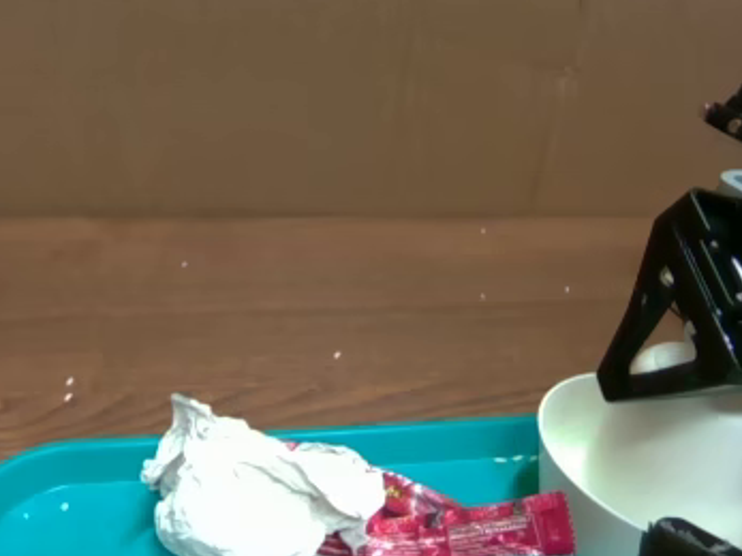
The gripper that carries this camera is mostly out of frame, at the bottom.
1. Determine how far the end effector tips are from the red-and-white wrapper.
Around 204 mm to the red-and-white wrapper.
